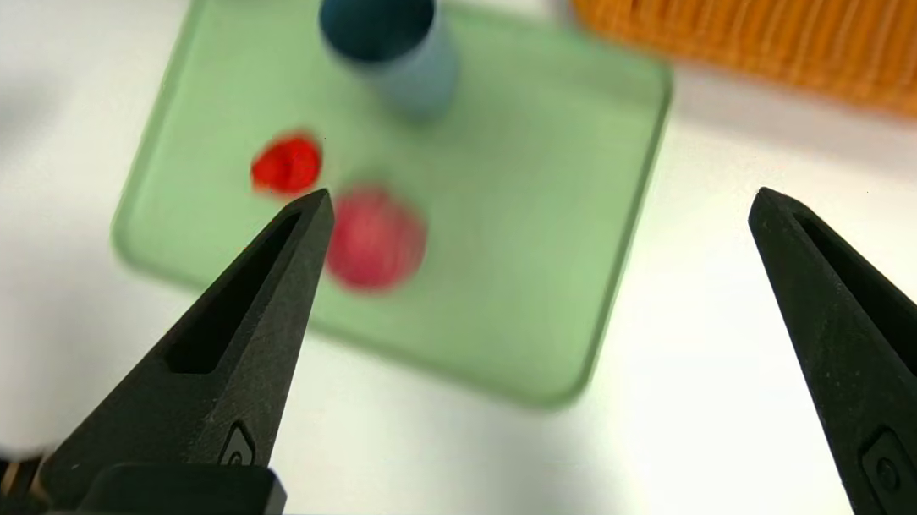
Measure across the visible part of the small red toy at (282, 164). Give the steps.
Real span ~ 4.7 cm
Endpoints: (252, 164), (321, 164)
Span in the image = 321 - 252 = 69 px
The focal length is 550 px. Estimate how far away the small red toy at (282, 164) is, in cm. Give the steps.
Depth = focal length * real span / span in the image = 550 * 4.7 / 69 = 37.5 cm
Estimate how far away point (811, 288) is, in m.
0.094
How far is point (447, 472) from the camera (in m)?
0.388
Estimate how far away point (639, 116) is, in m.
0.400
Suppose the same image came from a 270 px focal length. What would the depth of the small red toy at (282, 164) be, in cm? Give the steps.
Depth = focal length * real span / span in the image = 270 * 4.7 / 69 = 18.4 cm
